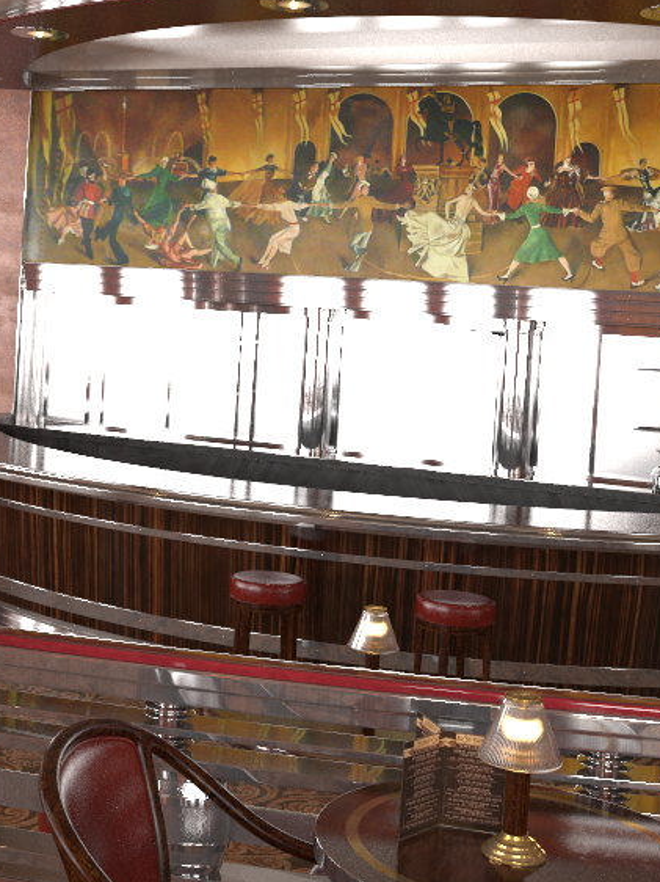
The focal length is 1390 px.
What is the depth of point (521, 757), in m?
2.112
